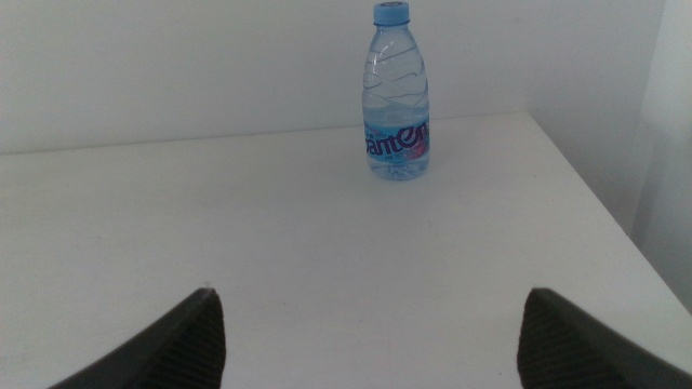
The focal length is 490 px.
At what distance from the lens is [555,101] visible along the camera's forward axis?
61.5 cm

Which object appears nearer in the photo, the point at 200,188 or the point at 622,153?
the point at 200,188

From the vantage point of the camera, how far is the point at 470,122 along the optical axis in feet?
2.01

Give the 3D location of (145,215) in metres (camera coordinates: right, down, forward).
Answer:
(-0.198, 0.022, 0.484)

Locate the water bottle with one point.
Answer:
[397, 92]

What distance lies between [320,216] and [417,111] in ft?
0.44

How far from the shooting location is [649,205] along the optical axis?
616mm

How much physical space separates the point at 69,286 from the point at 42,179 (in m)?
0.23

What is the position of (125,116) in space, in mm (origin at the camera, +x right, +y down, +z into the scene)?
(-283, -100, 632)

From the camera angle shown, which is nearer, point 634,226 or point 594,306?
point 594,306

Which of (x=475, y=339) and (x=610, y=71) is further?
(x=610, y=71)

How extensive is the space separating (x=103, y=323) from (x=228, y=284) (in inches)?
3.60

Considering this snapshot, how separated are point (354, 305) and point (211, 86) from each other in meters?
0.38

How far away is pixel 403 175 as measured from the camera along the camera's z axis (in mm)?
492

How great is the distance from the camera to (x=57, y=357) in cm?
33.1

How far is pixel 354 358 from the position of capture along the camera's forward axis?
308 mm

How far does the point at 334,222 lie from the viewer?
44.4cm

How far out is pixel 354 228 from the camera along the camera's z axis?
17.04 inches
